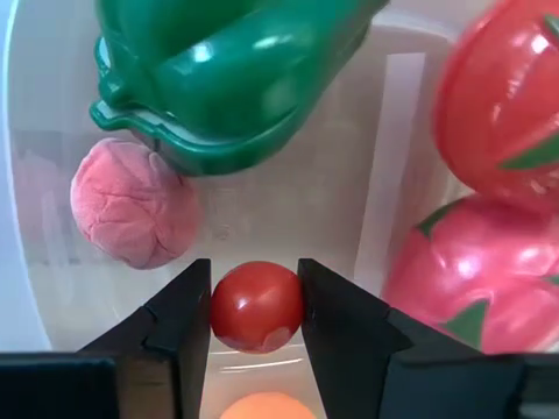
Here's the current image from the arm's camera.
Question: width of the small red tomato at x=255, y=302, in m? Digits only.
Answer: 0.022

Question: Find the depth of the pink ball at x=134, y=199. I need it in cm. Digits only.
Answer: 7.5

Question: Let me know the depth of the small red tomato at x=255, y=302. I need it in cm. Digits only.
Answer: 8.6

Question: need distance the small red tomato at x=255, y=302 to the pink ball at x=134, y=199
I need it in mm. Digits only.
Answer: 36

